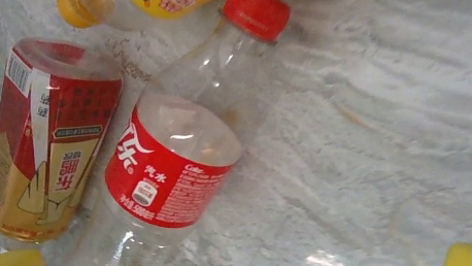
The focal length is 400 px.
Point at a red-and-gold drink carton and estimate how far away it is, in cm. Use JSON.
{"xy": [49, 139], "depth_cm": 25.9}
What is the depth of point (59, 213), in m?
0.299
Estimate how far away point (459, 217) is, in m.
0.173
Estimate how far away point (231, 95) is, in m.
0.227
